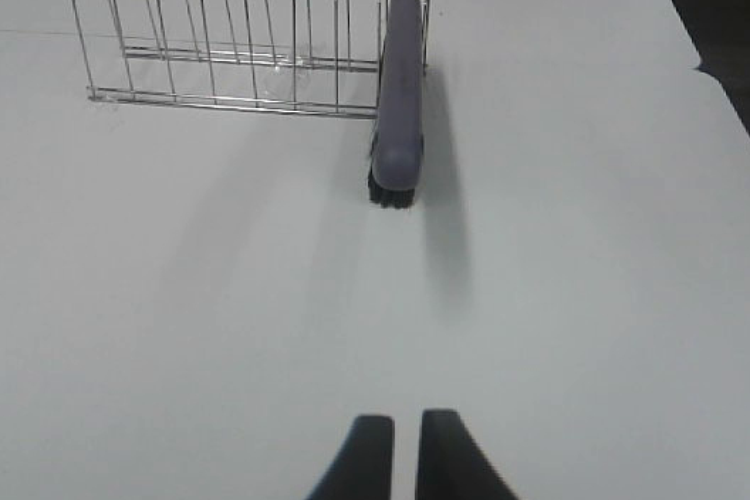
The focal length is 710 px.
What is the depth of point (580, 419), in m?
0.42
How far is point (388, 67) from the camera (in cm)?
50.1
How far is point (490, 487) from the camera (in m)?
0.09
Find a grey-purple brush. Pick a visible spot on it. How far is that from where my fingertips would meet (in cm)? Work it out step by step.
Where the fingertips would meet: pixel (404, 462), depth ~ 12.0 cm
Grey-purple brush: pixel (399, 90), depth ~ 46.5 cm
Forward = object depth - fingertip depth = 46.5 - 12.0 = 34.5 cm
Right of the fingertips ~ -0.3 cm
Down from the fingertips ~ -15.4 cm
Distance = sqrt(forward**2 + right**2 + down**2) = sqrt(34.5**2 + (-0.3)**2 + (-15.4)**2) = 37.8 cm
